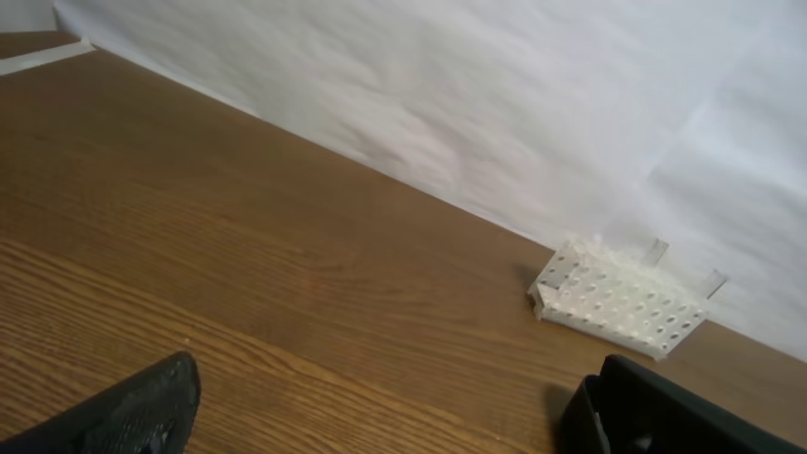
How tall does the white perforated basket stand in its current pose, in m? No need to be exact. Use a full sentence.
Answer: The white perforated basket rises 0.09 m from the tabletop.
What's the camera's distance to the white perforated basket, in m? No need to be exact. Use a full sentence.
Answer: Measured from the camera, the white perforated basket is 0.45 m away.
